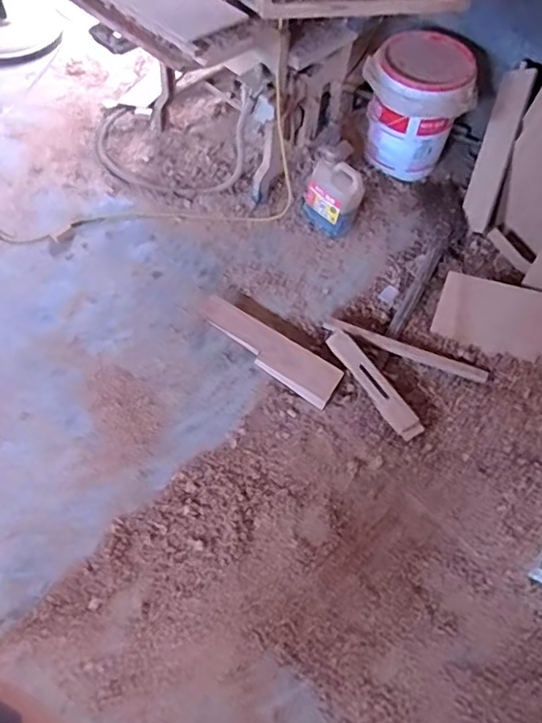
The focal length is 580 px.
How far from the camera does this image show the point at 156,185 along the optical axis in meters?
2.005

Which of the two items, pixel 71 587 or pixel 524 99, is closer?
pixel 71 587

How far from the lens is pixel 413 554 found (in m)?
1.465

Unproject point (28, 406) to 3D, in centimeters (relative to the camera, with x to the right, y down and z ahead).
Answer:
(-62.9, 11.6, 151.4)

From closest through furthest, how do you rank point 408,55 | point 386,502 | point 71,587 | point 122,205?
point 71,587 → point 386,502 → point 408,55 → point 122,205

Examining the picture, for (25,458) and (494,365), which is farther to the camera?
(494,365)

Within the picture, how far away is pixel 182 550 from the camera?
1.424m

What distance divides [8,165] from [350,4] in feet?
4.210

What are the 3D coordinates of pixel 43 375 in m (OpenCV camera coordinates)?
(-0.607, 0.036, 1.553)

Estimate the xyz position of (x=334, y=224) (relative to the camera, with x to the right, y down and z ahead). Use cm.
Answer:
(20.2, -43.2, 182.3)

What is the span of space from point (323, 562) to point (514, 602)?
458mm

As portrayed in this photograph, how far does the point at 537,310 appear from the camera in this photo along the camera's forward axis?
163.6 cm

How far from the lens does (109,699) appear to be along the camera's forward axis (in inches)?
49.78

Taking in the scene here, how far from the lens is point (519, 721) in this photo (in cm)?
128.6

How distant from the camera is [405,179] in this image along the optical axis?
6.595 feet

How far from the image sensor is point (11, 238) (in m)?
1.822

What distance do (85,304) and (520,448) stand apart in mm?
1252

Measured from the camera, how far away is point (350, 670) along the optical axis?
132.2 cm

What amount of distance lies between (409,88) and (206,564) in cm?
148.8

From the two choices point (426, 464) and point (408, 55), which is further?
point (408, 55)

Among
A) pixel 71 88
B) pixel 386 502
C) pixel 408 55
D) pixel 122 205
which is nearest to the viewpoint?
pixel 386 502

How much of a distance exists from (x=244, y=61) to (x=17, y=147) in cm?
85.8

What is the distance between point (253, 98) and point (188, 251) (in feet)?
1.621
